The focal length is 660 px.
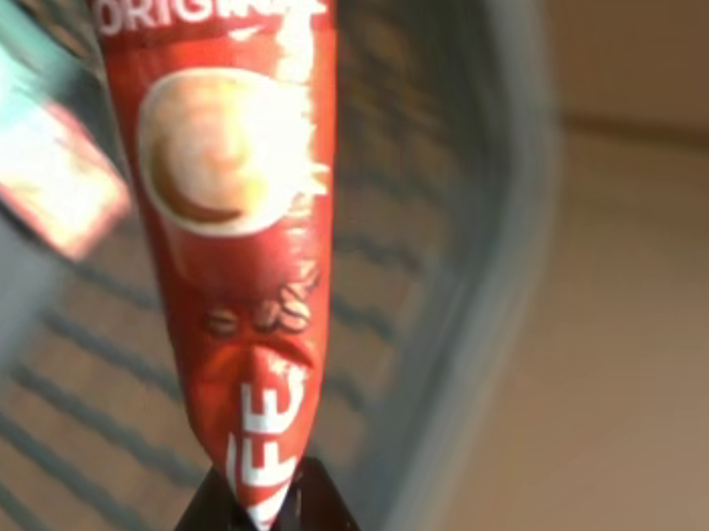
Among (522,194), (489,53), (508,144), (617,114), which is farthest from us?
(617,114)

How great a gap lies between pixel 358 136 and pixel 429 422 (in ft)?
0.443

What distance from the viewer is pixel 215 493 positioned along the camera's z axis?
0.078 meters

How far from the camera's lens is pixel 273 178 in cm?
6.6

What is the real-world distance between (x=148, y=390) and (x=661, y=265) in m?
0.463

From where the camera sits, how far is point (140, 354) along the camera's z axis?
342mm

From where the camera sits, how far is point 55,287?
0.366 metres

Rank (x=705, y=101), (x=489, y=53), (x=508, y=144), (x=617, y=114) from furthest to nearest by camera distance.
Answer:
(x=617, y=114) > (x=705, y=101) > (x=508, y=144) > (x=489, y=53)

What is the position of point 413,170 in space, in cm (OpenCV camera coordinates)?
(2.6, -4.5, 31.3)

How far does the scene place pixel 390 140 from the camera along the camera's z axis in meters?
0.305

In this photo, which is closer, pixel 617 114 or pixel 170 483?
pixel 170 483

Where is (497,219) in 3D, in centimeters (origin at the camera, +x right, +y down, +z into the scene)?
(6.3, -2.1, 30.6)

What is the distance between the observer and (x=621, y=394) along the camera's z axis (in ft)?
1.890

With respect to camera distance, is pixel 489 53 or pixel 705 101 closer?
pixel 489 53

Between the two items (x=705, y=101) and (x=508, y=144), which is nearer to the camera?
(x=508, y=144)

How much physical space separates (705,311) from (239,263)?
0.592 m

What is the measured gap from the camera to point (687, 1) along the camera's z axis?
1.368 feet

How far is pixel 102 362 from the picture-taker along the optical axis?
34.6 centimetres

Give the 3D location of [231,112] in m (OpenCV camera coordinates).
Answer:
(-0.012, -0.015, 0.062)

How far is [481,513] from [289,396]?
0.555m

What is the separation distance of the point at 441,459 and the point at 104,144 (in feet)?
0.801

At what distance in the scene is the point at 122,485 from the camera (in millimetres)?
318
